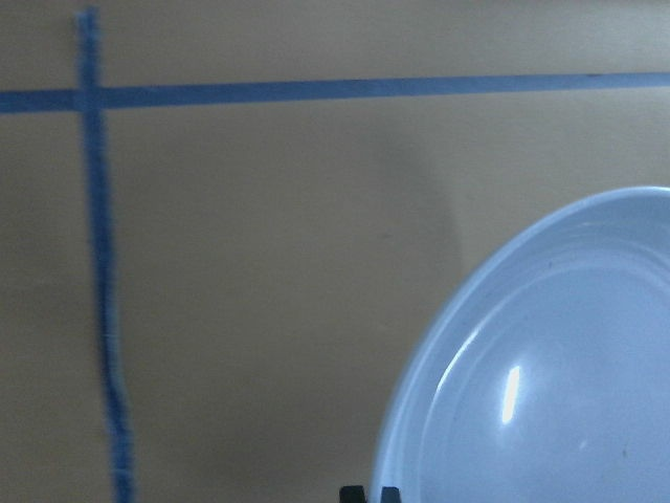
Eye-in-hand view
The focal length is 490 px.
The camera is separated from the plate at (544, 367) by 7 in.
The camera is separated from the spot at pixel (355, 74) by 10 in.
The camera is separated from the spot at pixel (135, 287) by 9 in.
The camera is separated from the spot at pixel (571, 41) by 12 in.
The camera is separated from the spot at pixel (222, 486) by 10 in.
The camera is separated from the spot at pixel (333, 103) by 10 in.
